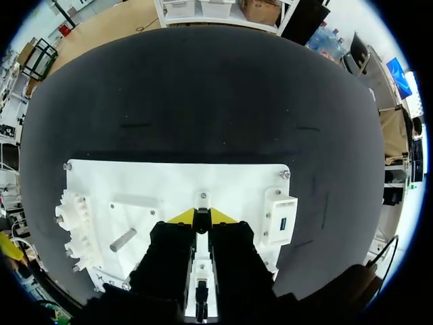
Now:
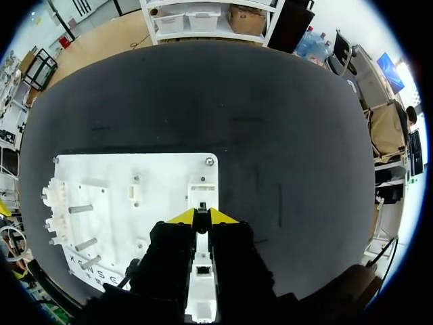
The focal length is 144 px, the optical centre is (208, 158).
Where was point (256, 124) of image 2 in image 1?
[314, 134]
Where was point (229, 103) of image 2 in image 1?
[292, 109]
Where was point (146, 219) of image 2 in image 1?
hidden
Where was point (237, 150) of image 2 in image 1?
[301, 160]
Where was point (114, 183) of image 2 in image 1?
[164, 199]
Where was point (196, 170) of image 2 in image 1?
[271, 183]
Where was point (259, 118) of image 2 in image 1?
[316, 128]
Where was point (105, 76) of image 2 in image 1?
[131, 56]
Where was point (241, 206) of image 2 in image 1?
[299, 213]
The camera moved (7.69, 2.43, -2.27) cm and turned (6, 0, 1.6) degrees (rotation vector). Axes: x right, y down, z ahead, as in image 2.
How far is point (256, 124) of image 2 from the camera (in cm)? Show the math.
In image 1: (314, 134)
Lens distortion: too large to triangulate
Estimated depth ≈ 17.5 cm
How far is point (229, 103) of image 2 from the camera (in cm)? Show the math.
In image 1: (292, 109)
Lens distortion: too large to triangulate
Estimated depth ≈ 17.9 cm
